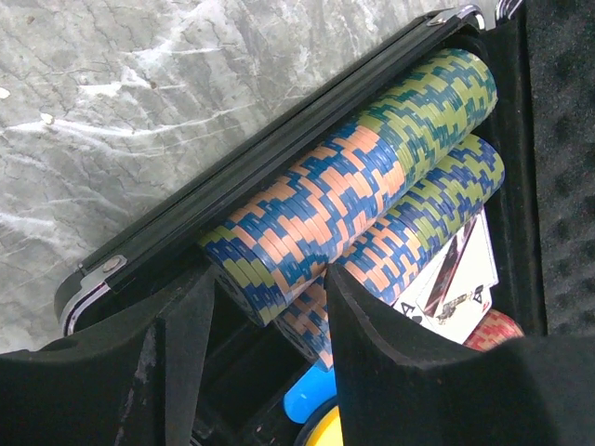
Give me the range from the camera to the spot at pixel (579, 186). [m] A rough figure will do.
About 0.23 m from the camera.
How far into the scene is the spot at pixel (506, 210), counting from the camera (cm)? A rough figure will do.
About 23 cm from the camera.
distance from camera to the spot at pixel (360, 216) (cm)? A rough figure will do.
The camera is 15 cm from the spot at pixel (360, 216).
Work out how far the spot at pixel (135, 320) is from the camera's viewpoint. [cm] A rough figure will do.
Around 9 cm.
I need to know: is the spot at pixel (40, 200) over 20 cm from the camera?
no
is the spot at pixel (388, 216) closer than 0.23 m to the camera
yes
